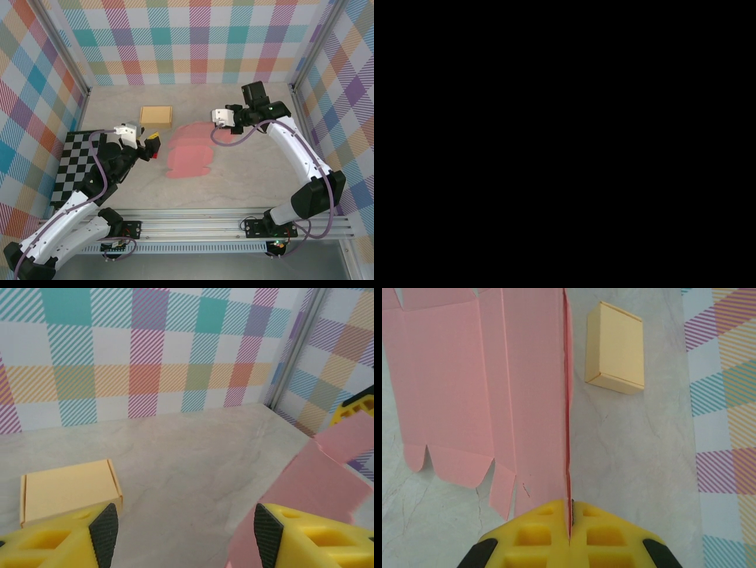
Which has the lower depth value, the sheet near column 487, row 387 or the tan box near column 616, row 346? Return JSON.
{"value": "sheet"}

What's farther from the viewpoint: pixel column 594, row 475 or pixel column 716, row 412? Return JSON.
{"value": "pixel column 716, row 412"}

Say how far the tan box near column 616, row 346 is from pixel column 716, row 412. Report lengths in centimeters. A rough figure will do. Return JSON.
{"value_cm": 28}

